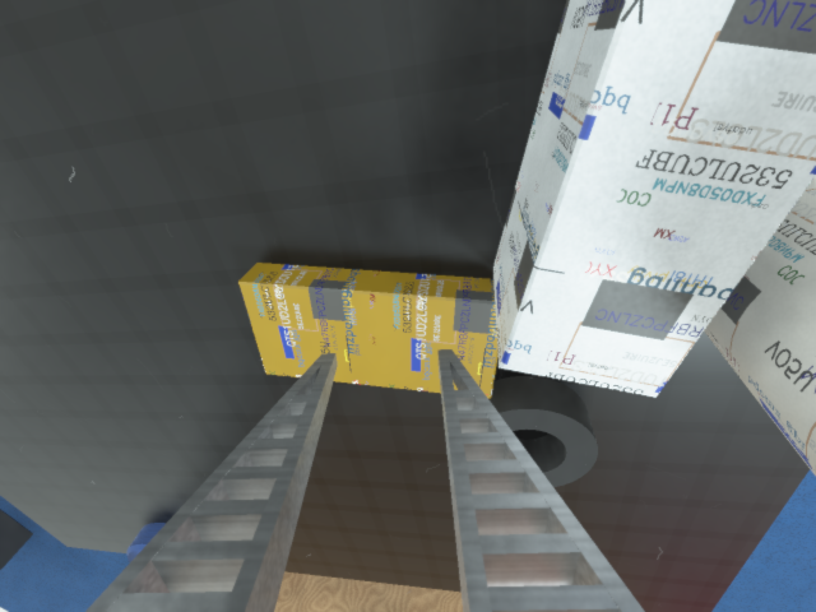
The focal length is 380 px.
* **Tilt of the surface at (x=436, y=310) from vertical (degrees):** 90
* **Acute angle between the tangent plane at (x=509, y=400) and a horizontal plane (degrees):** 90
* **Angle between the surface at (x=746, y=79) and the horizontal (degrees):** 0
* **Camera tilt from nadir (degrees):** 36
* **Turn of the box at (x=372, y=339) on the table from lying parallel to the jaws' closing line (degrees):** 2
